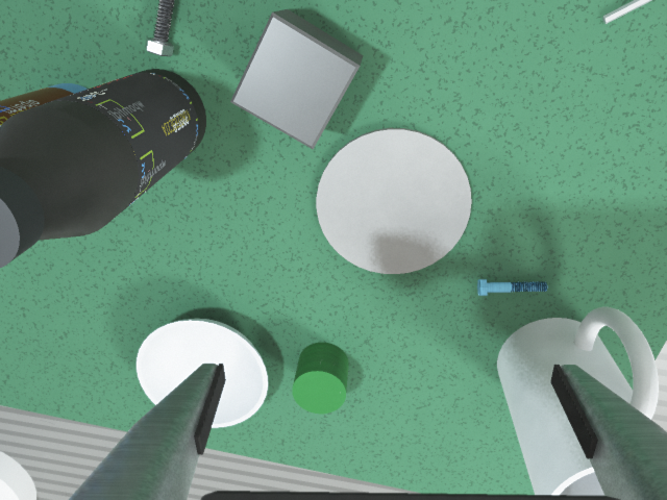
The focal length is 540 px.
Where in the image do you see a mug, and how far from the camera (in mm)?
(541,404), 281 mm

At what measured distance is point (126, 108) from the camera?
221 mm

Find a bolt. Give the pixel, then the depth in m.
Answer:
(509,286), 0.319 m

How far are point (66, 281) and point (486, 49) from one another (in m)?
0.289

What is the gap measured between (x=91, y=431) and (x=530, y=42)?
15.57 inches

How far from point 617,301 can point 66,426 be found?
0.395 metres

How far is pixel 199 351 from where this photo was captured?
1.187 feet

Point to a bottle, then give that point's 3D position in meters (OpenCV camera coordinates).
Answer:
(92,155), at (-0.084, -0.033, 0.189)

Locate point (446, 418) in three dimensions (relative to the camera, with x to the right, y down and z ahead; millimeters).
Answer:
(78, 116, 374)

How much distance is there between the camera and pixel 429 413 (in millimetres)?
374

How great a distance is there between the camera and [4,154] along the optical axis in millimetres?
173

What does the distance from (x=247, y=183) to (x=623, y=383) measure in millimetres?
231

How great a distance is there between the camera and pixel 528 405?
0.950 ft

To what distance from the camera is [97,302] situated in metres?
0.356

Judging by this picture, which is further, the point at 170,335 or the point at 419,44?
the point at 170,335

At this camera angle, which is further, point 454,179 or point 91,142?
point 454,179

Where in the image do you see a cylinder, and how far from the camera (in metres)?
(321, 378), 0.331 metres

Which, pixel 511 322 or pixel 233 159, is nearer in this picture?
pixel 233 159

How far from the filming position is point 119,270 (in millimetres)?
344

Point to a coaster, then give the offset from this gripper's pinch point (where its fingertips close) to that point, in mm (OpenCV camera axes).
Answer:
(393,201), offset (17, -65, 136)

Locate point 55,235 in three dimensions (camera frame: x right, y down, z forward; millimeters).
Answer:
(-97, -5, 189)

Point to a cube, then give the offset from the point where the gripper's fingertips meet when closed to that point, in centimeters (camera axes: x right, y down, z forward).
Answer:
(296,77), offset (-3.3, -11.5, 7.3)

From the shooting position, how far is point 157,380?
14.17 inches
